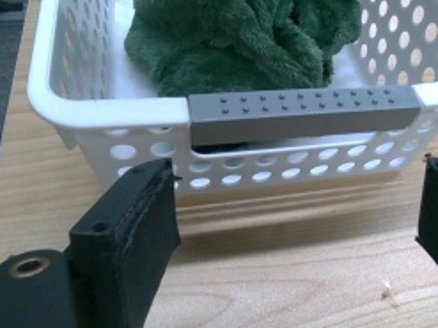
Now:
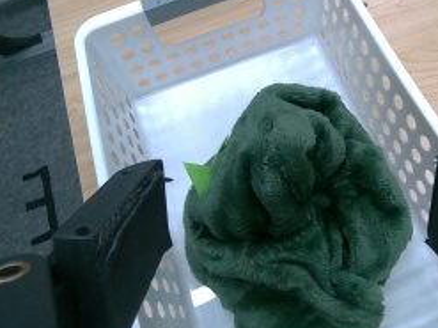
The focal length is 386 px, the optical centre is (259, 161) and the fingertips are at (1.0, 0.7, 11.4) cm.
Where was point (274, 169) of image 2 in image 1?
out of view
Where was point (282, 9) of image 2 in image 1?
out of view
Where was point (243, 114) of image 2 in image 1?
out of view
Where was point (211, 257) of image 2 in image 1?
out of view
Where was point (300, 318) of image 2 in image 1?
[233, 63]
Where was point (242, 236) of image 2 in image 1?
out of view
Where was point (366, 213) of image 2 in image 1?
out of view
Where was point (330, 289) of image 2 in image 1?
[270, 32]
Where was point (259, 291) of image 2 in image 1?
[195, 45]
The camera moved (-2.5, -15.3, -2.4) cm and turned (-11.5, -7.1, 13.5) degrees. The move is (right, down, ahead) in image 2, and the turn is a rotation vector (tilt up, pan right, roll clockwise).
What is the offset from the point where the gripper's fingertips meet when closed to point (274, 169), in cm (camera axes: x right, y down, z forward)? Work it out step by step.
Same point in image 1: out of view, so can't triangulate
Depth by eye ≈ 16.0 cm
Right of the camera = (x − centre x) × depth / focal length = (274 − 259) × 16.0 / 386 = 0.6 cm
Down from the camera = (y − centre y) × depth / focal length = (169 − 161) × 16.0 / 386 = 0.3 cm
Offset = (right, down, depth) − fingertips = (0.6, 0.3, 16.0) − (1.0, 0.7, 11.4) = (-0.4, -0.4, 4.6) cm
Between the fingers? no
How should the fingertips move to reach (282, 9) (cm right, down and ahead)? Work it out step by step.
Same point in image 1: out of view, so can't triangulate
Depth by eye ≈ 27.9 cm
Right of the camera = (x − centre x) × depth / focal length = (282 − 259) × 27.9 / 386 = 1.7 cm
Down from the camera = (y − centre y) × depth / focal length = (9 − 161) × 27.9 / 386 = -11.0 cm
Offset = (right, down, depth) − fingertips = (1.7, -11.0, 27.9) − (1.0, 0.7, 11.4) = (0.7, -11.7, 16.5) cm
Between the fingers? no
